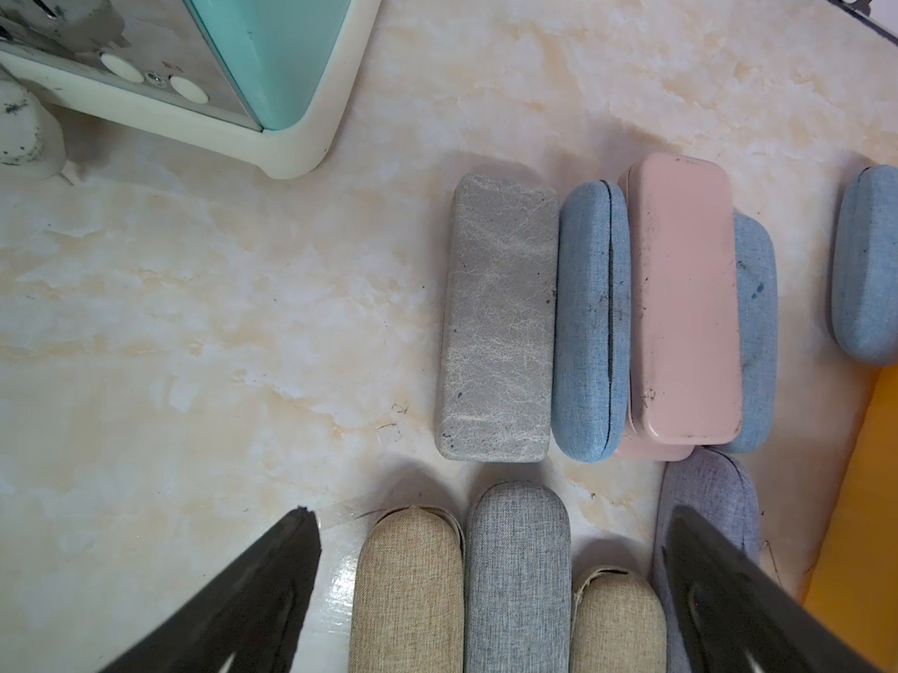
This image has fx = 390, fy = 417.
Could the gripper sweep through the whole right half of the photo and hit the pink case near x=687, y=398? yes
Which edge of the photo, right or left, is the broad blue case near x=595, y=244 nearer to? right
